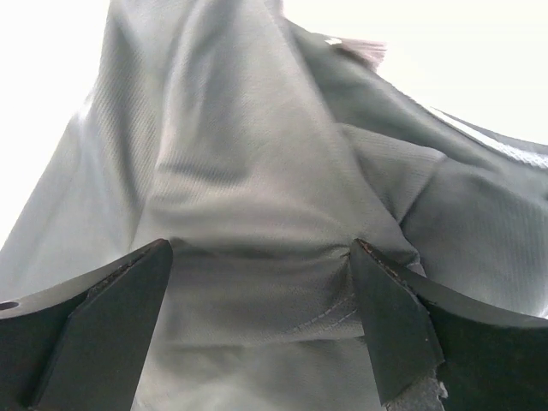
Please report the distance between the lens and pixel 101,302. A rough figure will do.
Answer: ~4 inches
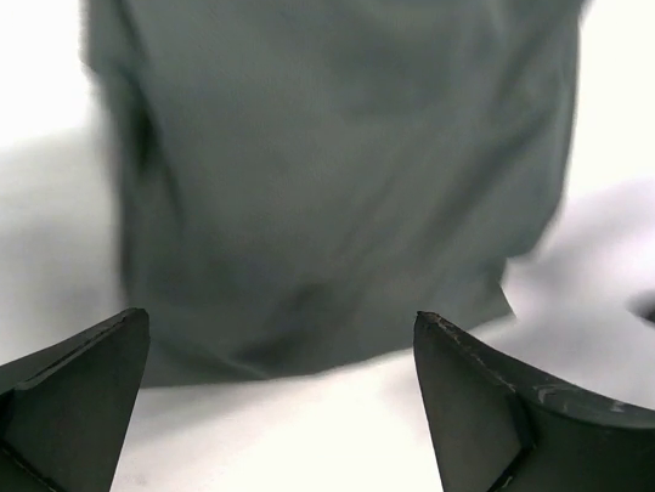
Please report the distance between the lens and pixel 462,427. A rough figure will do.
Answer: ~4 inches
